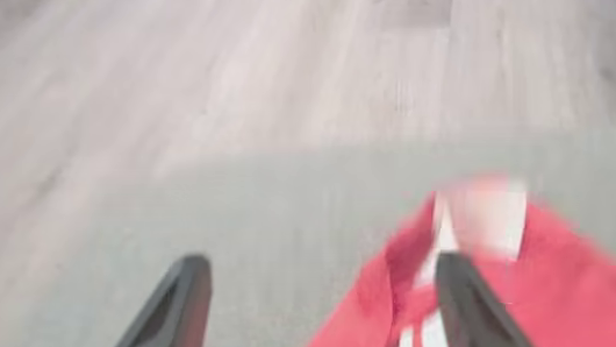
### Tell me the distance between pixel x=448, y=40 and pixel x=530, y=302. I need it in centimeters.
93.3

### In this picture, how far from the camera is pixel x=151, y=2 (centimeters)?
146.3

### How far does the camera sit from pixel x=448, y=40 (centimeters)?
103.5

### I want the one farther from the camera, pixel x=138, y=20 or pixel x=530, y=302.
pixel x=138, y=20

